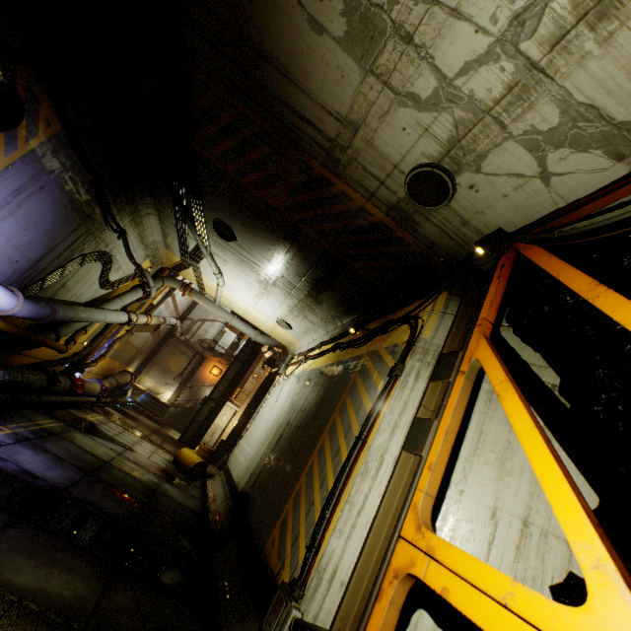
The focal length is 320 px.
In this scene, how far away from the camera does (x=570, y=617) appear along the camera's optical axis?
75.2 inches

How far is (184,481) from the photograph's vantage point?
1138 centimetres

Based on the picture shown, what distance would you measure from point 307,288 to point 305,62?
6.43 meters

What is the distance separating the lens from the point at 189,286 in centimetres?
1653

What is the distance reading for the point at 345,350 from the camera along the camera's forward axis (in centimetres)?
909

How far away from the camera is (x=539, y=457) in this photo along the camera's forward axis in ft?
8.64

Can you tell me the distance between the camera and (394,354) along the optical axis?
242 inches

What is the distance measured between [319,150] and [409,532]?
19.3 ft

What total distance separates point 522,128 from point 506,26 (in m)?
1.11

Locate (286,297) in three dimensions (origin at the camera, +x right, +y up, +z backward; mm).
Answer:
(-1091, 684, -11836)

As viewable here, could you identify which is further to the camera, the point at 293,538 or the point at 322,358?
the point at 322,358

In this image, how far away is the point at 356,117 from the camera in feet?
16.1

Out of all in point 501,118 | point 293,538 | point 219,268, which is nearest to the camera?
point 501,118

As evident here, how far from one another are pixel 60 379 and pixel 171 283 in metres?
6.50

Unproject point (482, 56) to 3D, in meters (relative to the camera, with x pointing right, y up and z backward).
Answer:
(1.90, 2.94, -3.59)

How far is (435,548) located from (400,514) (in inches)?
23.1

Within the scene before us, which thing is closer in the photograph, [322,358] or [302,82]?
[302,82]

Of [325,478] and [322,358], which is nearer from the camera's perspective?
[325,478]

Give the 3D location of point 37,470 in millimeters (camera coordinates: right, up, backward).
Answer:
(-5282, -2955, -6004)

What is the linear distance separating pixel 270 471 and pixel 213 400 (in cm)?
1326

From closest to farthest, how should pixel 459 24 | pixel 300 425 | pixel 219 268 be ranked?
pixel 459 24, pixel 300 425, pixel 219 268

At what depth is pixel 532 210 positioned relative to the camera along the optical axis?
15.4ft

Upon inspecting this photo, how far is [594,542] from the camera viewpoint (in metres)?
2.02
